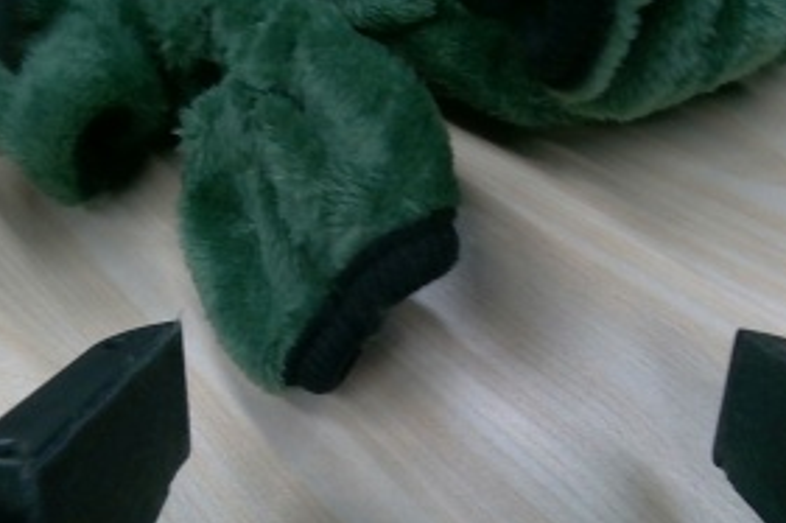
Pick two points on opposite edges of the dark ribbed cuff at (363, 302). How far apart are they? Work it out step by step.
Physical span ≈ 4.4 cm
Endpoints: (286, 383), (453, 211)
Span in the image = √((453 − 286)² + (383 − 211)²) = 240 px
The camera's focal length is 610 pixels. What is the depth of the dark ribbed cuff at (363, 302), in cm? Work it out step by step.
Distance from the camera = focal length × physical span ÷ span in the image = 610 × 4.4 ÷ 240 = 11.2 cm
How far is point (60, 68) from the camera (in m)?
0.125
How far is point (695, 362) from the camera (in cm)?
12.5
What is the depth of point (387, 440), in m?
0.123
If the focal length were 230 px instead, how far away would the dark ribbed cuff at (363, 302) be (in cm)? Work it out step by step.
Distance from the camera = focal length × physical span ÷ span in the image = 230 × 4.4 ÷ 240 = 4.2 cm
